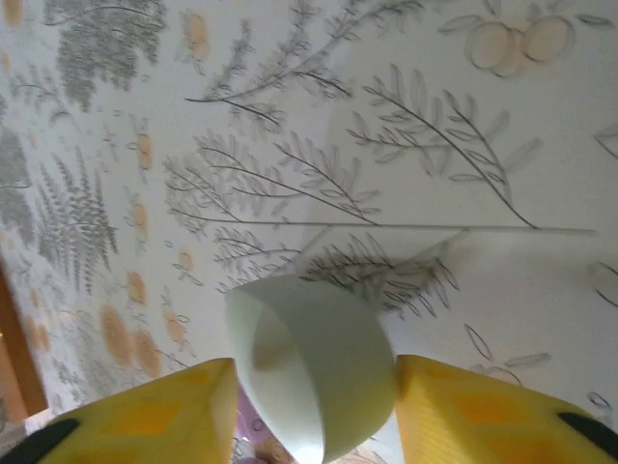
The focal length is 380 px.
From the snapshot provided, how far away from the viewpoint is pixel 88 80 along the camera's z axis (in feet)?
0.658

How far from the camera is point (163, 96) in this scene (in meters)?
0.159

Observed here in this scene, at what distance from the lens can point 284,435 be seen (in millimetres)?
95

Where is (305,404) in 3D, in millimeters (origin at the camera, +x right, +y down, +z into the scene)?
(-1, 39, 84)

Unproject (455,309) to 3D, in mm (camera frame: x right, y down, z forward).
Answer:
(36, 20, 94)

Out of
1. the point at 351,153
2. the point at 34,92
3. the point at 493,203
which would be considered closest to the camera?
the point at 493,203

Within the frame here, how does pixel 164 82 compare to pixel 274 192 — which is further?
pixel 164 82

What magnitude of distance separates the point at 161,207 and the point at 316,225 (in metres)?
0.092

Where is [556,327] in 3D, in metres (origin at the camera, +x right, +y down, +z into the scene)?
(0.053, 0.021, 0.081)

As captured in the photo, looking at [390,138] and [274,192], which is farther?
[274,192]

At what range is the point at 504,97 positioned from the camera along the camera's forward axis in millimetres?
79

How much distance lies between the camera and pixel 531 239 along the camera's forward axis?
81mm

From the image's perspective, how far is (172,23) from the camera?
0.146m

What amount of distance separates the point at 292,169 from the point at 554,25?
0.075 m

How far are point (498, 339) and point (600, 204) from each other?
37 mm

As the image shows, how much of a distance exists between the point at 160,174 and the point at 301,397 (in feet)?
0.413

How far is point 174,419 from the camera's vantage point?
2.54 inches

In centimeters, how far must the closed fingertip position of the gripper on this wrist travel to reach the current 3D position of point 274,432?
2.3

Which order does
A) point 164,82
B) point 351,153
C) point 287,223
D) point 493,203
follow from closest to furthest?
point 493,203 < point 351,153 < point 287,223 < point 164,82

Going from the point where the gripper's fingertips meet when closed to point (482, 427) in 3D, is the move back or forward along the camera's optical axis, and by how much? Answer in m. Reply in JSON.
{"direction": "back", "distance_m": 0.033}

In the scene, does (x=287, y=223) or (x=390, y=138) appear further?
(x=287, y=223)

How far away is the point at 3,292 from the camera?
0.413 m

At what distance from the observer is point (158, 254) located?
186 millimetres

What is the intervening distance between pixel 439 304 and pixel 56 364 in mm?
384

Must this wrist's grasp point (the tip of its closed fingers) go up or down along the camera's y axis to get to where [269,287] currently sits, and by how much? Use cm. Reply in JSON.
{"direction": "up", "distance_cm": 2.1}

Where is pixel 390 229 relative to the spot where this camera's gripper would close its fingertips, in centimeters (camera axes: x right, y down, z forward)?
(2.0, -3.6, 0.9)

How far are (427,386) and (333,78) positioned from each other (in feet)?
0.266
